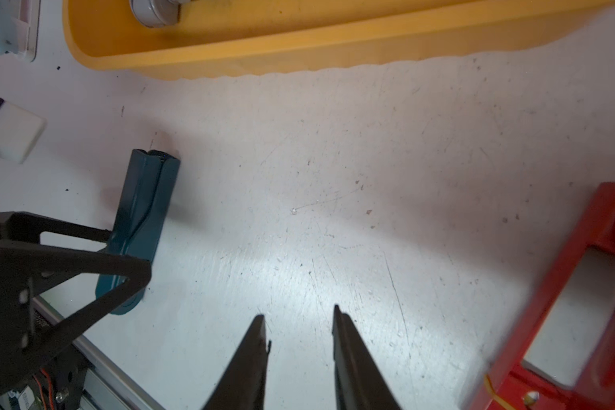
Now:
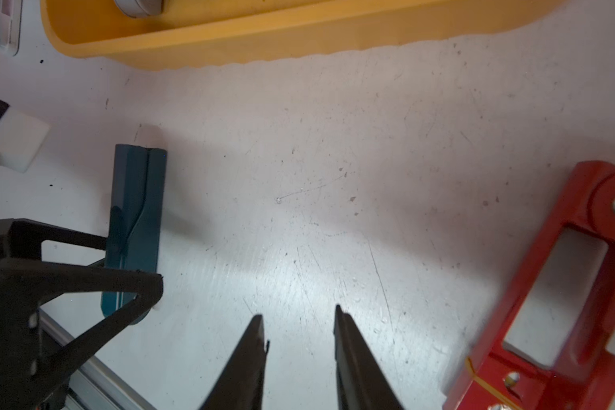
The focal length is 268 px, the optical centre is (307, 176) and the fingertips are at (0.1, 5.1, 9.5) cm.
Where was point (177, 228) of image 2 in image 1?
[191, 234]
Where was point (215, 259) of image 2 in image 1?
[230, 267]
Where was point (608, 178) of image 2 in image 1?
out of view
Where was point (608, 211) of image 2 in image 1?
out of view
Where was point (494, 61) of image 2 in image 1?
[515, 77]
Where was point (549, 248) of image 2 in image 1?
[571, 269]
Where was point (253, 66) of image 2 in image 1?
[269, 78]
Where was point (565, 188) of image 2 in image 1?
[588, 208]
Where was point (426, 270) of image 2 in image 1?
[444, 286]
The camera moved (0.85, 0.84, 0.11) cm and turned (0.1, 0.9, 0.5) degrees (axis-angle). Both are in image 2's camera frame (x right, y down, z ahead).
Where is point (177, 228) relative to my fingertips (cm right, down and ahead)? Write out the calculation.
Same point in image 1: (191, 234)
Lens distortion: small
Corrected for the turn = (191, 234) rotated by (-0.1, -0.9, -0.5) degrees = (186, 236)
Parallax in x = 186 − 177 = 9 px, too small to triangulate
Estimated depth ≈ 24.0 cm
Right of the camera ≈ -11.5 cm
Down from the camera ≈ 4.4 cm
Offset = (right, down, depth) − fingertips = (-11.5, 4.4, 24.0) − (0.1, 5.1, 9.5) = (-11.6, -0.7, 14.5) cm
If I closed now, would that point be between the fingertips? no
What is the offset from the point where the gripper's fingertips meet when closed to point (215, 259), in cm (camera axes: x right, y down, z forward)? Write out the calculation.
Same point in image 1: (230, 267)
Lens distortion: small, but non-square pixels can throw off triangulation
Estimated depth ≈ 22.4 cm
Right of the camera ≈ -7.7 cm
Down from the camera ≈ 6.5 cm
Offset = (right, down, depth) − fingertips = (-7.7, 6.5, 22.4) − (0.1, 5.1, 9.5) = (-7.8, 1.4, 12.9) cm
If I closed now, would that point be between the fingertips? no
